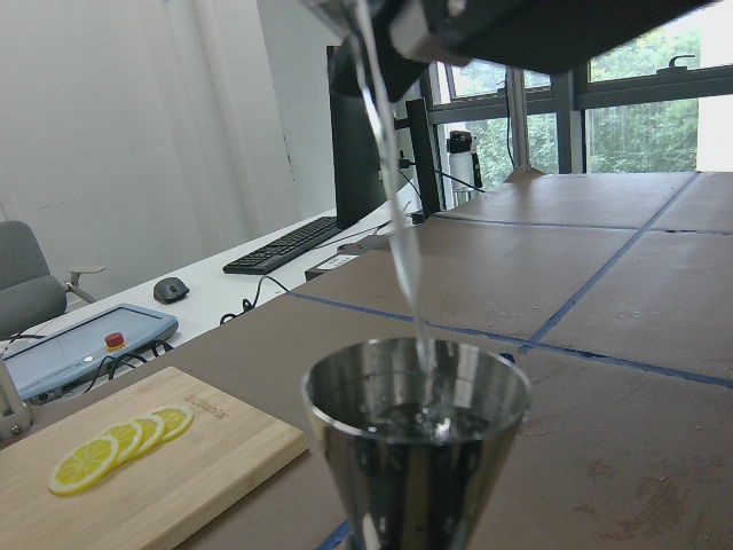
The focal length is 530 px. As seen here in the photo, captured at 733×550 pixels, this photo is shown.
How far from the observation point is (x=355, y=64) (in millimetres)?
131

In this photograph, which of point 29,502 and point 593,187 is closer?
point 29,502

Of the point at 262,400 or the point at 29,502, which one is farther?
the point at 262,400

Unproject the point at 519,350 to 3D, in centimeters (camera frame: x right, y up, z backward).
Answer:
(15.7, -7.4, -54.9)

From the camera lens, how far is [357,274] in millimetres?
847

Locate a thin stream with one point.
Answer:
(401,229)

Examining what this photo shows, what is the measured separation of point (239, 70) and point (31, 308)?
50.86 inches

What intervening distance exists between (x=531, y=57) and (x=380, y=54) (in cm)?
4.2

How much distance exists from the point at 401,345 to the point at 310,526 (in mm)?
232

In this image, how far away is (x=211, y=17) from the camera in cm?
230.7

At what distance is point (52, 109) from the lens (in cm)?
226.2

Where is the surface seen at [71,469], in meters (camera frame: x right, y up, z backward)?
(-0.243, -0.158, -0.437)

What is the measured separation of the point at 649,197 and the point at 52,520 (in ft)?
3.35

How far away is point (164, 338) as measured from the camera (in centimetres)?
97.2

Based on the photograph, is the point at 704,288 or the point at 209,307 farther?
the point at 209,307

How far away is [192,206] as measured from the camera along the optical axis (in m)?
2.81

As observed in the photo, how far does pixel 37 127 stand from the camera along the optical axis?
2225 mm

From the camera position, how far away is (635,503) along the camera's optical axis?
0.34 meters
